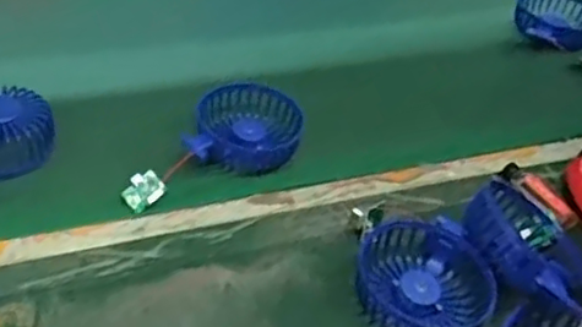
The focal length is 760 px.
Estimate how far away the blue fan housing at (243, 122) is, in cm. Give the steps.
Edge pixels: (184, 138), (301, 138)
True span ~ 10.0 cm
Span in the image = 301 - 184 = 117 px
Depth = focal length * true span / span in the image = 760 * 10.0 / 117 = 65.0 cm
